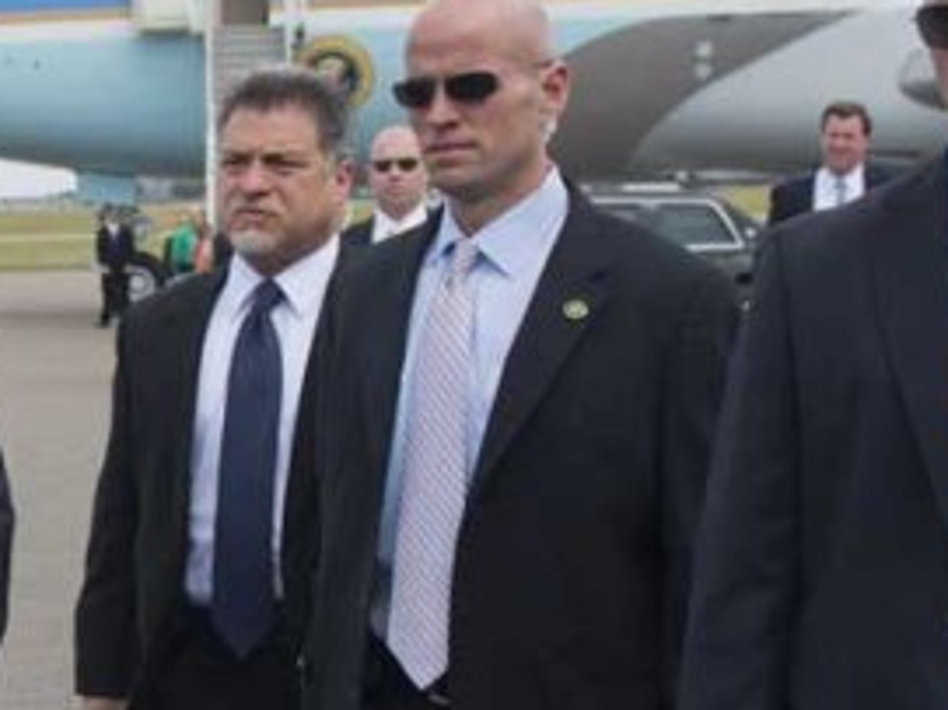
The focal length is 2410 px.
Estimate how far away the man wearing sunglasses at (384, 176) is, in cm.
668.8
